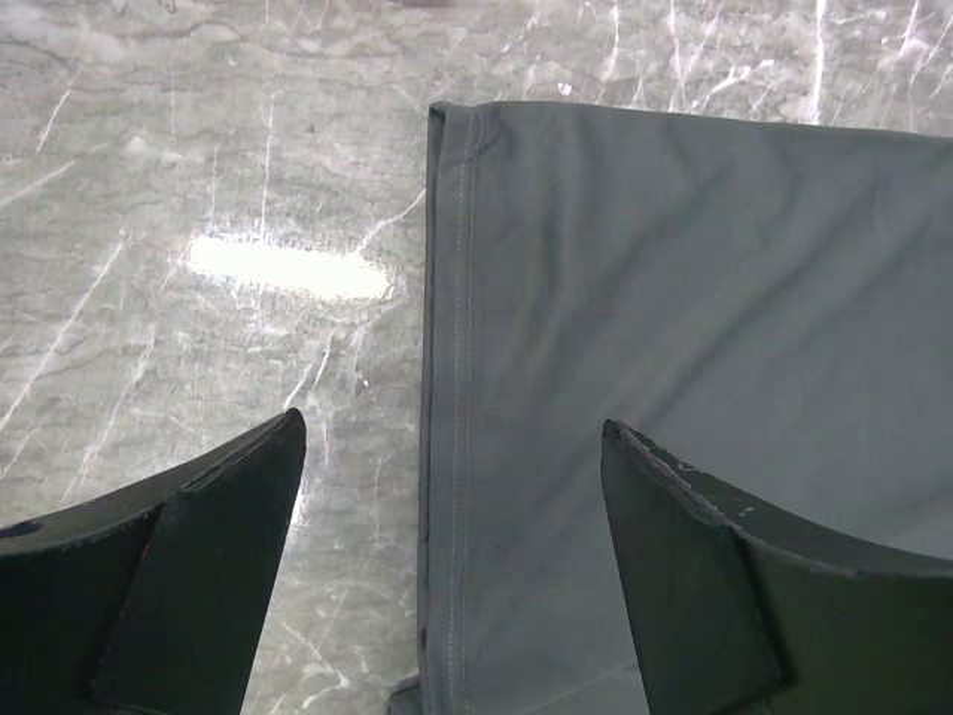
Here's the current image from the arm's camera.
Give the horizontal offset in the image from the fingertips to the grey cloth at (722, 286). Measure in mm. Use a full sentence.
To be in line with the grey cloth at (722, 286), the fingertips should slide 139 millimetres right.

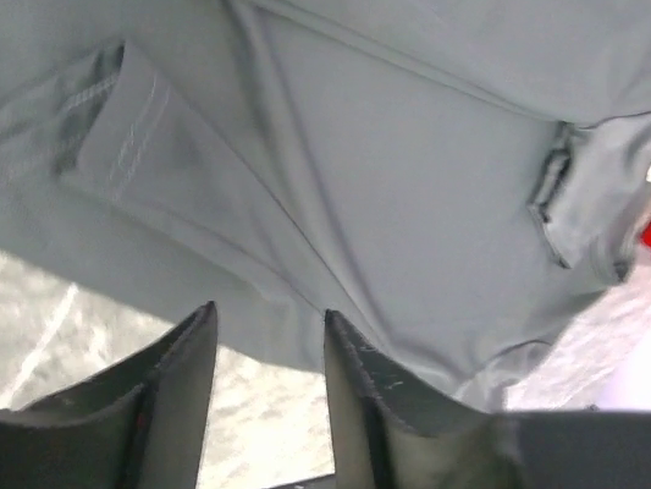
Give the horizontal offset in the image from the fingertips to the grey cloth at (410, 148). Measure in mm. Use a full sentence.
To be in line with the grey cloth at (410, 148), the fingertips should slide 74 millimetres right.

